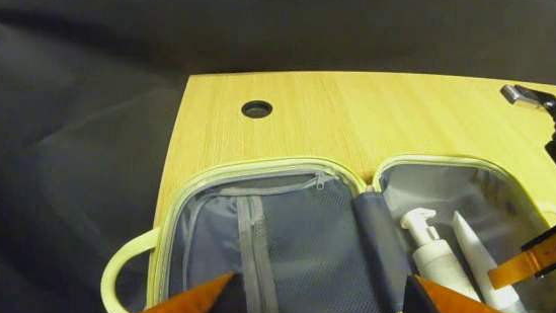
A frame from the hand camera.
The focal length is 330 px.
(1) Note to self: check how much farther point [182, 17] is from the camera than the bottle at [433, 259]. Report lengths in inches. Number only.
Solution: 7.9
(2) Note to self: check how much farther point [255, 214] is from the camera than point [172, 268]. Report lengths in inches. Number only.
Solution: 2.8
(3) Note to self: check how much farther point [93, 286] is from the camera than point [326, 151]. Report lengths in inches. Number only.
Solution: 10.9
(4) Note to self: check how much farther point [193, 107] is from the camera than point [552, 289]. Report lengths in inches. Number only.
Solution: 14.4
